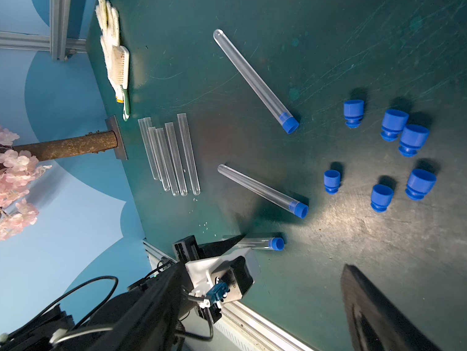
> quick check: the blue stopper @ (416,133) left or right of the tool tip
right
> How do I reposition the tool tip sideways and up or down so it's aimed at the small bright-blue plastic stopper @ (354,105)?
right by 0.078 m / up by 0.052 m
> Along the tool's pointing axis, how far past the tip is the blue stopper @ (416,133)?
0.078 m
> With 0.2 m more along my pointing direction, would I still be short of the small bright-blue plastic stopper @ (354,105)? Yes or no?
no
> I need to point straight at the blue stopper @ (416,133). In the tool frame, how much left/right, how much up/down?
right by 0.111 m / up by 0.040 m
